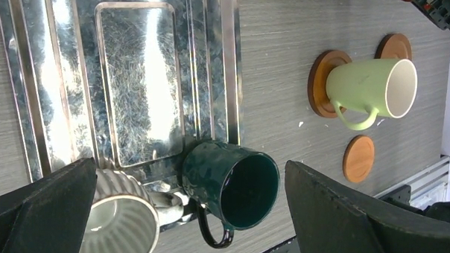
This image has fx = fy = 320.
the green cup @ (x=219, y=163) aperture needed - 4 inches.
